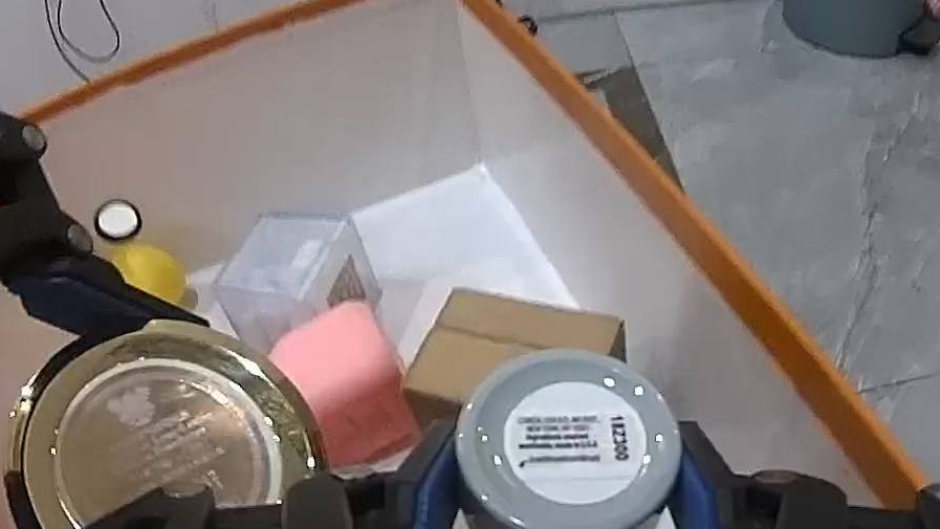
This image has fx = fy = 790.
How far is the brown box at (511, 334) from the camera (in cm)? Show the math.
Actual span ≈ 5.9 cm
Edges: (408, 369), (582, 311)
Apparent span = √((582 - 408)² + (369 - 311)²) = 183 px
Depth = focal length × actual span / apparent span = 790 × 5.9 / 183 = 25.5 cm
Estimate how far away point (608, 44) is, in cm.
127.5
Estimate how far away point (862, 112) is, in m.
1.10
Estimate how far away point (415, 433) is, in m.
0.28
